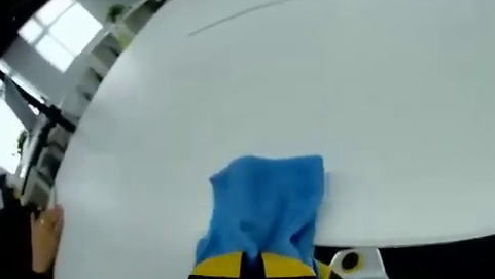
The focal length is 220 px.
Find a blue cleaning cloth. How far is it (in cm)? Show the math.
Position in the image: (267, 200)
Edges: (214, 208), (316, 210)
Span in pixels = sqrt((316 - 214)**2 + (210 - 208)**2) = 102 px
Physical span ~ 5.7 cm
Depth = focal length * physical span / span in pixels = 220 * 5.7 / 102 = 12.3 cm
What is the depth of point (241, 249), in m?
0.103
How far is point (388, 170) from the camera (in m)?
0.121
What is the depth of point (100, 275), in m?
0.204
